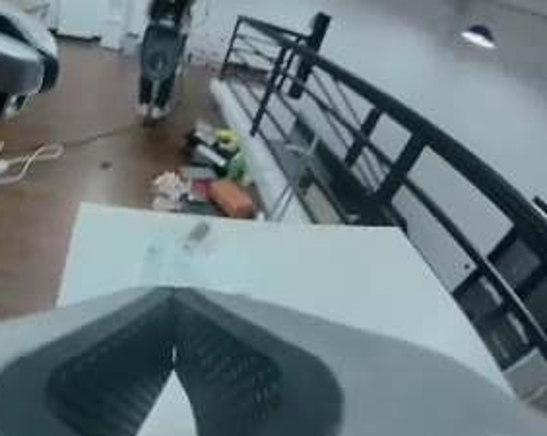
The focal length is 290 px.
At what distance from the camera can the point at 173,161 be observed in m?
2.06

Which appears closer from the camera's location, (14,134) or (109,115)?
(14,134)

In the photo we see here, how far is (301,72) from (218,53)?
161.0 centimetres

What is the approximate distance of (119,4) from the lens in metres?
3.12

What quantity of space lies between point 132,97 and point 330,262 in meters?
2.77

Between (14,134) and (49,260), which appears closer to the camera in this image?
(49,260)

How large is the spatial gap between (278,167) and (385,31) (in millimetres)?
4641

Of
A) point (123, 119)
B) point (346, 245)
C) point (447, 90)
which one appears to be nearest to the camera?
point (346, 245)

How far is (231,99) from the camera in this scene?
3058 millimetres

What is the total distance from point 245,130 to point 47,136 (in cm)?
169.9

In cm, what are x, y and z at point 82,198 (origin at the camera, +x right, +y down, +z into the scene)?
(-105.4, -6.6, 141.9)

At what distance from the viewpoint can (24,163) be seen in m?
1.34

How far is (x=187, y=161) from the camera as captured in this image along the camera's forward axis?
2134 millimetres

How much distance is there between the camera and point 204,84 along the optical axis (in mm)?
3658

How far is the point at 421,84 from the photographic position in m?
6.21

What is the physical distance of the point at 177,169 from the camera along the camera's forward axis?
201.5cm

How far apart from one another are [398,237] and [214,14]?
14.705ft

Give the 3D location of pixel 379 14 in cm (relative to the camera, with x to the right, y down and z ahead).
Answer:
(219.3, -353.4, 471.2)

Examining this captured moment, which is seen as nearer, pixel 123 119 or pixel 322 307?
pixel 322 307

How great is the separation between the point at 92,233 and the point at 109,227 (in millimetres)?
35

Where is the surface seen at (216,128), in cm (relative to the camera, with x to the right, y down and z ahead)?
(-51.4, -82.9, 264.2)

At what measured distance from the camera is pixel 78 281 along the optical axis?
1.204 feet

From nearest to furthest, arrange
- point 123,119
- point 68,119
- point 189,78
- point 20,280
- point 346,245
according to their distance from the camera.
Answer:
point 346,245
point 20,280
point 68,119
point 123,119
point 189,78
